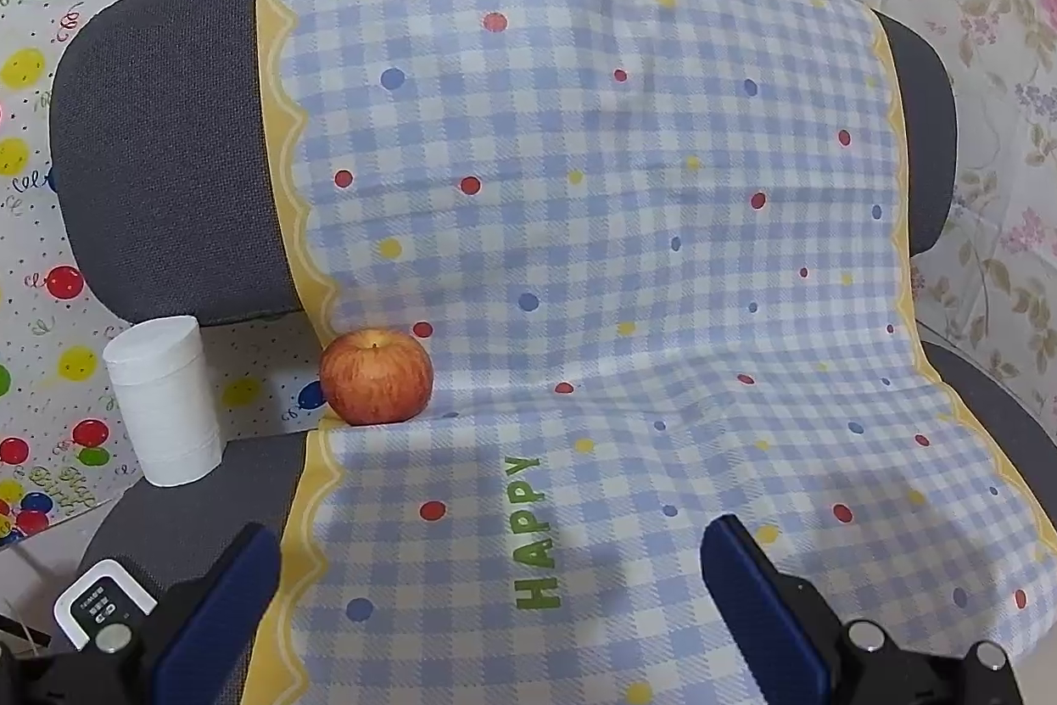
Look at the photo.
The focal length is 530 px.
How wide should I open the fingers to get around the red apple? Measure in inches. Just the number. 3.2
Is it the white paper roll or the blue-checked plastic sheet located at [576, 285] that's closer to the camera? white paper roll
